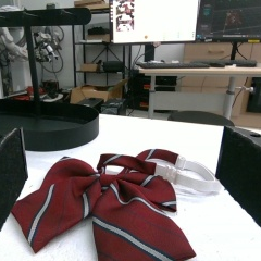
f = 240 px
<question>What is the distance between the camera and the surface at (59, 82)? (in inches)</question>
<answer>Around 143.2 inches.</answer>
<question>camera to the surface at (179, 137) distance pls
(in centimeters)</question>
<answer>Approximately 38.2 centimeters.</answer>
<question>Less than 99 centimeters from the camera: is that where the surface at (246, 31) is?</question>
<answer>no</answer>
